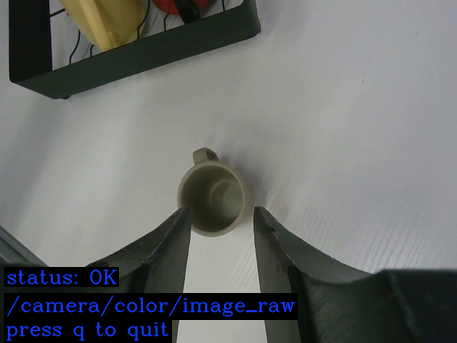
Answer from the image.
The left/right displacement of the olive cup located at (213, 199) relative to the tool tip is 0.012 metres left.
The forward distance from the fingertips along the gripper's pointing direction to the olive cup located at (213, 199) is 0.088 metres.
